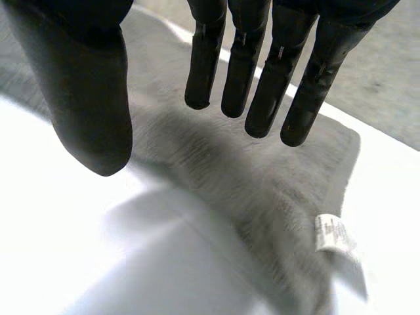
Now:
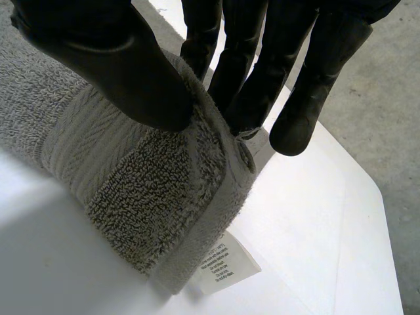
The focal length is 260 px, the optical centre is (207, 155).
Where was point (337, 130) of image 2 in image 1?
out of view
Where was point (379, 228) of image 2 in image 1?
out of view
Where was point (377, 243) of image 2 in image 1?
out of view
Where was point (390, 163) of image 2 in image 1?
out of view
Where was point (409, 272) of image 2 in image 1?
out of view
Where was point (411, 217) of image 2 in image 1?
out of view
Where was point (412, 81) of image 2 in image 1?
out of view
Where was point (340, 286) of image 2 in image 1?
out of view
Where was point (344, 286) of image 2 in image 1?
out of view
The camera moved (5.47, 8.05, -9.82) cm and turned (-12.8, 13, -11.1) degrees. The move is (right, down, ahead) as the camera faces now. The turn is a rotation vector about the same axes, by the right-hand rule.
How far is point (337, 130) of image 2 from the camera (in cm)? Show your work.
In image 1: out of view, so can't triangulate
Estimated depth ≈ 67.4 cm
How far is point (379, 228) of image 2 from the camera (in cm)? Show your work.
In image 1: out of view, so can't triangulate
Estimated depth ≈ 48.9 cm
